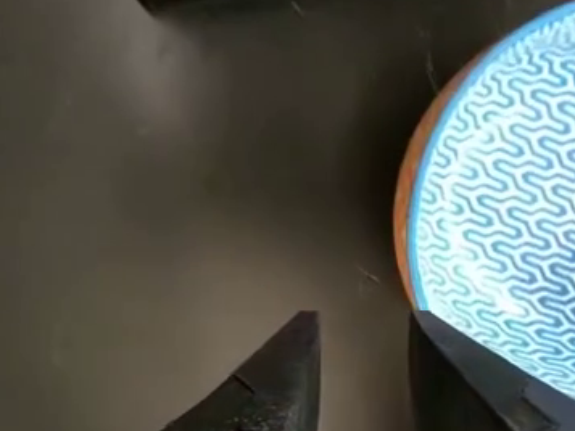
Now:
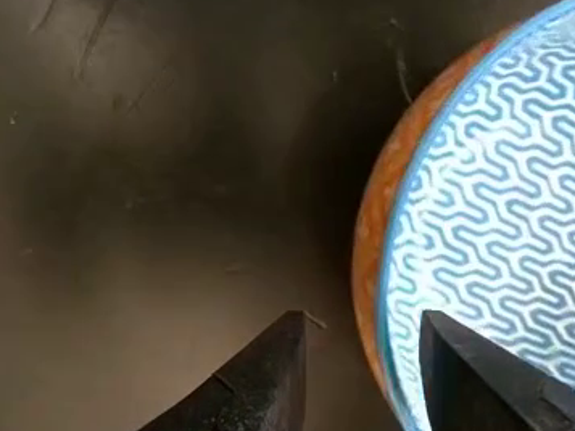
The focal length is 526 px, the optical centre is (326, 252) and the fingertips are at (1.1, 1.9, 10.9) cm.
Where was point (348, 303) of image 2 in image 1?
[393, 256]
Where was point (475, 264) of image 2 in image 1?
[499, 226]
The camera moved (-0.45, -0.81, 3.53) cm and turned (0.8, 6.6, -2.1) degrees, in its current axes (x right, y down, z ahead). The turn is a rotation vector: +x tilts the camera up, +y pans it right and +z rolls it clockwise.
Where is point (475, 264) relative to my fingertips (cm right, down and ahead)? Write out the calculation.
Match in image 1: (499, 226)
Lens distortion: small
Corrected for the turn = (499, 226) rotated by (-0.8, -6.6, 2.1) degrees = (435, 239)
Parallax in x = 435 - 475 = -40 px
Pixels from centre = 435 - 326 = 109 px
Depth = (focal length * move right - pixels from centre * move ahead) / parallax = (526 * (-0.45) - 109 * 3.53) / (-40) = (-236.7 - 384.77) / (-40) = -621.47 / (-40) = 15.5 cm
Right of the camera = (x - centre x) * depth / focal length = (475 - 326) * 15.5 / 526 = 4.4 cm
Down from the camera = (y - centre y) * depth / focal length = (264 - 252) * 15.5 / 526 = 0.4 cm
Offset = (right, down, depth) - fingertips = (4.4, 0.4, 15.5) - (1.1, 1.9, 10.9) = (3.3, -1.5, 4.6) cm
Would the fingertips close on that exact spot? no
